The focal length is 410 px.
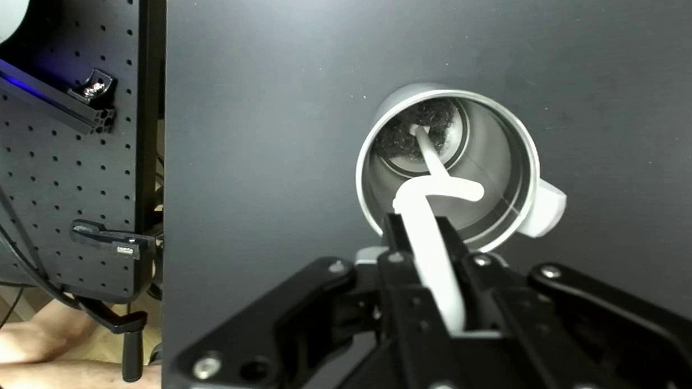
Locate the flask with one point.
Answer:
(495,151)

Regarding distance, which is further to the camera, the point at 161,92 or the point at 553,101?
the point at 161,92

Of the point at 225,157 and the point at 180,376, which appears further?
the point at 225,157

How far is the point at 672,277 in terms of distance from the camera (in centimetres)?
42.5

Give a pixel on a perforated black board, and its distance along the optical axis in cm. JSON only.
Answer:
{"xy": [95, 179], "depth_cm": 47.3}

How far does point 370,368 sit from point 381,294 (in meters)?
0.029

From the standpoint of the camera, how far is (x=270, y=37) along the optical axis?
41.2cm

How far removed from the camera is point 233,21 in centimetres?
41.2

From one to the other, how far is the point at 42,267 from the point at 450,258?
562 mm

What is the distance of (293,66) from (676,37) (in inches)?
13.82

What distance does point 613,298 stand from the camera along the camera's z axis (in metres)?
0.109

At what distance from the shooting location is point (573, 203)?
41.7 cm

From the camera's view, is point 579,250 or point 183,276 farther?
point 183,276

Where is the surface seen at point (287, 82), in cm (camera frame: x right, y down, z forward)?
(-6.0, -11.5, 42.1)

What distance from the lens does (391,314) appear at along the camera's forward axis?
0.312 feet

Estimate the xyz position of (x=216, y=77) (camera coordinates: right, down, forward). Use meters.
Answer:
(-0.135, -0.122, 0.429)

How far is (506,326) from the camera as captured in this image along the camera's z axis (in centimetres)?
9.3

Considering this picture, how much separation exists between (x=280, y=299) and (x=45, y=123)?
494 mm

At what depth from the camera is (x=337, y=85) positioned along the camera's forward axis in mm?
416

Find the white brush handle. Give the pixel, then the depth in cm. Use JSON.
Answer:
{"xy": [430, 253], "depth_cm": 13.9}
